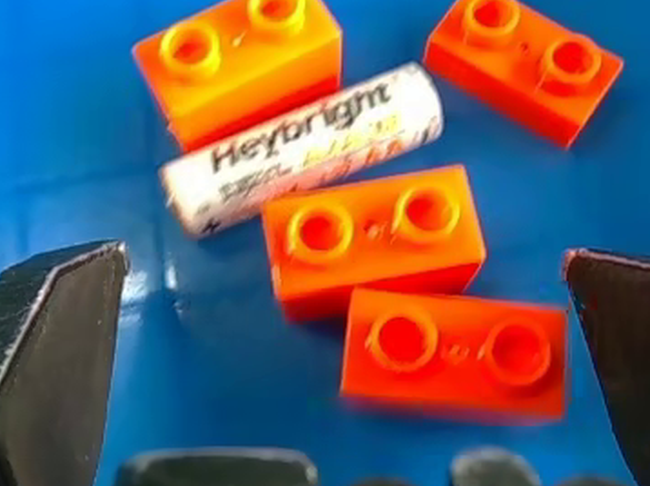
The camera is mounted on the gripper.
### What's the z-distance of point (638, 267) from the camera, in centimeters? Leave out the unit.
8.9

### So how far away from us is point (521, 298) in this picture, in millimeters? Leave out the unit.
123

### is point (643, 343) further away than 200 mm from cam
nope

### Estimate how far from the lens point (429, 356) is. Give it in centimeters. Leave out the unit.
10.2

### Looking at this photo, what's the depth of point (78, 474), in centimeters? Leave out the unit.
7.6

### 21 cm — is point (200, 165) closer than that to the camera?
yep

